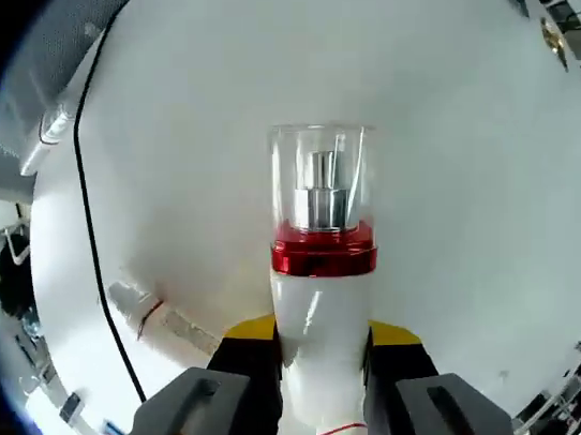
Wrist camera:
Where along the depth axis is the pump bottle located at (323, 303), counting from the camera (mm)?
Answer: 72
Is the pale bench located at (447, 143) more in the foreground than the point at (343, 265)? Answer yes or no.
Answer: no
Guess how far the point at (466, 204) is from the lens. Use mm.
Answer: 103
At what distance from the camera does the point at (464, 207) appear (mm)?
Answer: 103
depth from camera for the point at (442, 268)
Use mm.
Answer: 111
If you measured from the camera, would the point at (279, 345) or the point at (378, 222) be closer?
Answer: point at (279, 345)
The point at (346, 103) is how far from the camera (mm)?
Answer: 97
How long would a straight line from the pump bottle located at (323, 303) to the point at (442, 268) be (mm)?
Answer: 88
